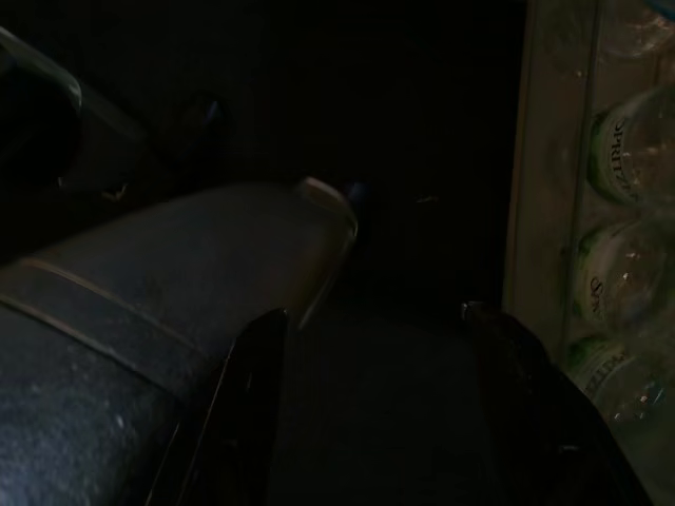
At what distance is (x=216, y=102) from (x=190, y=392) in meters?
0.612

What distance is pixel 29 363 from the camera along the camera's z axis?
0.087 metres

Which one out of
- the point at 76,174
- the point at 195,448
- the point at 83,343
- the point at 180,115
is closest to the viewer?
the point at 195,448

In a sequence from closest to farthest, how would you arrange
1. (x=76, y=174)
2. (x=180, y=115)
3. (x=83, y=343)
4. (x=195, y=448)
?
(x=195, y=448) → (x=83, y=343) → (x=76, y=174) → (x=180, y=115)

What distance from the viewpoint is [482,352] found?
0.318 ft

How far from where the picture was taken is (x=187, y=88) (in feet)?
2.073

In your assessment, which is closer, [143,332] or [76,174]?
[143,332]

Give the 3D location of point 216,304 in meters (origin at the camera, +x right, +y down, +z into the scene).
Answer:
(-0.032, 0.015, 0.115)

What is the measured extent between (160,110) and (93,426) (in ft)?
2.094

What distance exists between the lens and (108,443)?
81mm

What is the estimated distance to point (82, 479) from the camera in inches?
3.03

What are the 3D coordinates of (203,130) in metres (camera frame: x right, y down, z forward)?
(-0.192, -0.170, 0.617)

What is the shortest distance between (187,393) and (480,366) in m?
0.065

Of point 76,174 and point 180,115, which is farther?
point 180,115

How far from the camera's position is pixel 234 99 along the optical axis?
2.099 ft

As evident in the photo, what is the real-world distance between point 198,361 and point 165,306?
0.060 feet

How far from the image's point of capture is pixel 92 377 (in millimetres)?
88

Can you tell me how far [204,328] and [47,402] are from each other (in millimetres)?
34

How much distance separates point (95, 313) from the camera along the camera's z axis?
0.097 m

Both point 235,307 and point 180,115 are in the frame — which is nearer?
point 235,307

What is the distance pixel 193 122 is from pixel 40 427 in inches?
23.51

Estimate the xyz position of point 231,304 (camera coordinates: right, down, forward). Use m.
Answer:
(-0.029, 0.016, 0.118)

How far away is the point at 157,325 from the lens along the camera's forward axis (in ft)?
0.334
